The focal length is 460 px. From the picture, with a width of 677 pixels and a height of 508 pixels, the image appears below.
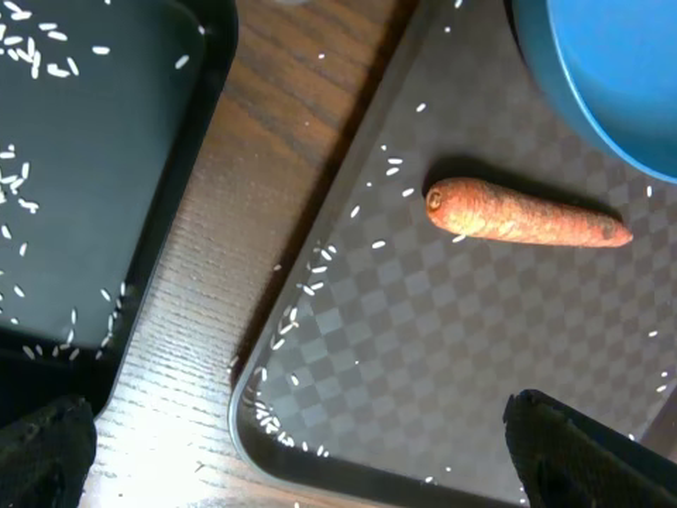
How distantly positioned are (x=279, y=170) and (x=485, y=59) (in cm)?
11.0

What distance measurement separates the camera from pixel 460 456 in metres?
0.287

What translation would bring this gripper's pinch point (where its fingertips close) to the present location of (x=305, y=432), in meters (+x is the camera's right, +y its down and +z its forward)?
(-0.009, 0.063, 0.154)

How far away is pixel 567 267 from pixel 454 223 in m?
0.098

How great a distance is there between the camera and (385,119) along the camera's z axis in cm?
21.4

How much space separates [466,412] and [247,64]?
0.740ft

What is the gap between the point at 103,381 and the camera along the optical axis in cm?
19.6

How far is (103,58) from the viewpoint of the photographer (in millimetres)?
172

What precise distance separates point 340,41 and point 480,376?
19.6cm

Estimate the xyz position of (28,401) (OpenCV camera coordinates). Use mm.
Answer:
(-129, 61, 178)

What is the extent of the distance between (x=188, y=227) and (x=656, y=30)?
0.250m

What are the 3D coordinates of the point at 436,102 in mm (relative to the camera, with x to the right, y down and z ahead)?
(45, -71, 219)

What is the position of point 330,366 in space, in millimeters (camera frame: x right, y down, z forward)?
(-5, 59, 242)

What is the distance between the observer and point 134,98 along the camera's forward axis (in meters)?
0.179

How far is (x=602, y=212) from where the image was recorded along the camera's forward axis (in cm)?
26.6

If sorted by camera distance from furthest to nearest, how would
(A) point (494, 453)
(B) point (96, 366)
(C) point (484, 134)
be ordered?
(A) point (494, 453)
(C) point (484, 134)
(B) point (96, 366)

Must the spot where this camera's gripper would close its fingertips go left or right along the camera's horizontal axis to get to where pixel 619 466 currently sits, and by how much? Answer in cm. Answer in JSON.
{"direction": "right", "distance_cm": 4.8}

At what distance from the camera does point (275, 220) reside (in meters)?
0.214

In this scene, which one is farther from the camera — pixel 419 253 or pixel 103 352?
pixel 419 253

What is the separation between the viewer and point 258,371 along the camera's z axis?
23.0cm

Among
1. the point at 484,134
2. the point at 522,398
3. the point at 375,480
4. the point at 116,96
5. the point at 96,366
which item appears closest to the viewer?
the point at 522,398

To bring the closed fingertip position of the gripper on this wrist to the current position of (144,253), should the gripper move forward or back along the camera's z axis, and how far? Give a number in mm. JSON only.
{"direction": "forward", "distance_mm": 101}

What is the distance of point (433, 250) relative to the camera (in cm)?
24.1

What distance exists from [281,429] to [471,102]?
19.2cm

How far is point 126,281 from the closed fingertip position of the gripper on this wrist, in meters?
0.136

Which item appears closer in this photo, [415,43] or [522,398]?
[522,398]

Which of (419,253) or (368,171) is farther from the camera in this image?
(419,253)
